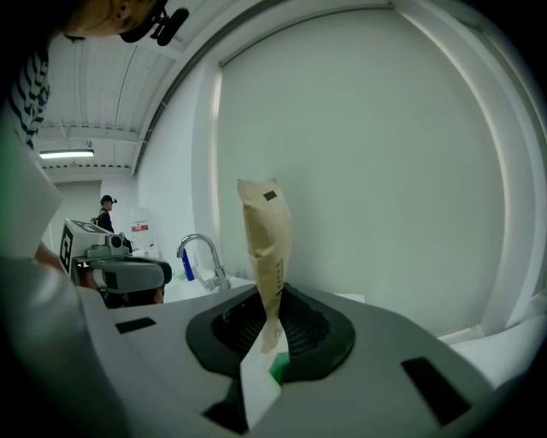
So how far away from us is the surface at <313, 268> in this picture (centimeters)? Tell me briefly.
The depth of the surface at <313, 268> is 51 cm.
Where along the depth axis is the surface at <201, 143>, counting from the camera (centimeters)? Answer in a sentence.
Along the camera's viewing axis, the surface at <201, 143> is 67 cm out.
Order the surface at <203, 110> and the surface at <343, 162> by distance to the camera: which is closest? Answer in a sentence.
When the surface at <203, 110> and the surface at <343, 162> are compared by distance to the camera, the closer is the surface at <343, 162>.
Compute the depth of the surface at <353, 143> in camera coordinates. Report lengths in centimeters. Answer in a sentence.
As far as I can tell, the surface at <353, 143> is 39 cm from the camera.
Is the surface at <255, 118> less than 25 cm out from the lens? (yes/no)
no
